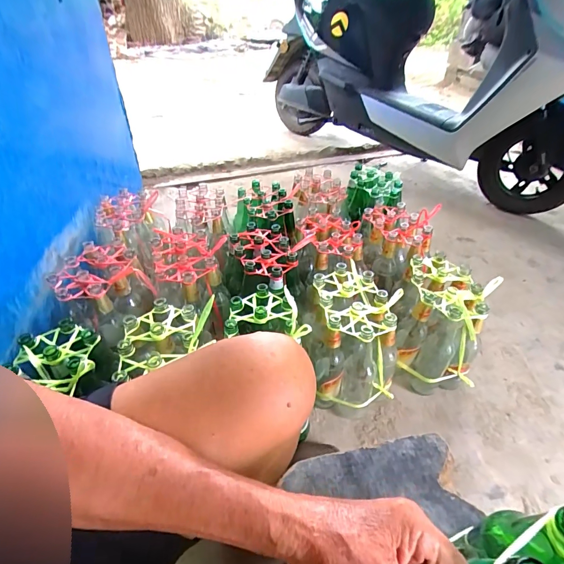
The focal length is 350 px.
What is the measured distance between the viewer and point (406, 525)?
0.834 ft

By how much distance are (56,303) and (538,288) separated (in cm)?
154.9

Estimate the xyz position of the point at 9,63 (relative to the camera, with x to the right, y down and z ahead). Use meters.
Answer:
(-0.559, -0.448, 0.720)

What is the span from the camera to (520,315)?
1.160 m

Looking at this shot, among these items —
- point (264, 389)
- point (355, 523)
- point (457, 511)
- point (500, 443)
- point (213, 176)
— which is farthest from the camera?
point (213, 176)

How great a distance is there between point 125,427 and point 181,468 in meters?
0.054

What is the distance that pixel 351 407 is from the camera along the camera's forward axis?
2.703 feet

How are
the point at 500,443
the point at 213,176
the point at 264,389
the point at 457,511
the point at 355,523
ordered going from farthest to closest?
the point at 213,176 → the point at 500,443 → the point at 457,511 → the point at 264,389 → the point at 355,523

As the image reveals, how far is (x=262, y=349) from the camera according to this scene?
12.91 inches

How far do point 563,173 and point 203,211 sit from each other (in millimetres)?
1577

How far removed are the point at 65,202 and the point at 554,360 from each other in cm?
149.5

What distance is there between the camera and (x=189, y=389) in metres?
0.311

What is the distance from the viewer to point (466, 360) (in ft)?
2.784

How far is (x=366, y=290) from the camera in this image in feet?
2.711

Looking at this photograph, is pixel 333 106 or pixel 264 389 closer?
pixel 264 389

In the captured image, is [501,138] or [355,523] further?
[501,138]

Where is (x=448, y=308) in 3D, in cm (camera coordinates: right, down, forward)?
(37.5, 6.0, 79.4)

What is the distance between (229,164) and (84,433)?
2021 mm

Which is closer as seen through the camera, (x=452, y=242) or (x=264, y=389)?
(x=264, y=389)

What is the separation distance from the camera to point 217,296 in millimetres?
896

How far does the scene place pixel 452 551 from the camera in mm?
254

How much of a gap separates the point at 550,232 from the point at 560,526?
1697 millimetres

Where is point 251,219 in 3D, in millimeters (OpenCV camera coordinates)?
(-96, -195, 1098)
